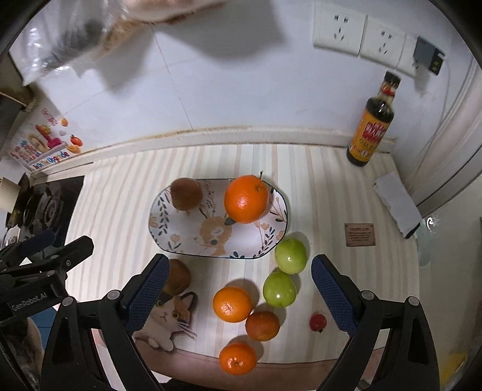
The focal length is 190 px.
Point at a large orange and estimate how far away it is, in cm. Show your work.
Position in the image: (246, 199)
Opposite edges: (247, 175), (247, 223)
Span in the image = 223 - 175 = 48 px
Physical span ≈ 8.2 cm
Depth = focal length · physical span / span in the image = 190 · 8.2 / 48 = 32.5 cm
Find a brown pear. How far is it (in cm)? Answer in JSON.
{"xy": [186, 194], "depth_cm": 33.5}
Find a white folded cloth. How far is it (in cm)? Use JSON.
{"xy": [398, 203], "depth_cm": 31.8}
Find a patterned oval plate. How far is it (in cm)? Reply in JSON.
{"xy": [187, 241], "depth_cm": 35.1}
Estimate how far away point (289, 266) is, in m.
0.281
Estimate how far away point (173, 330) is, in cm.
28.4
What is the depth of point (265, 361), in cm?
24.5
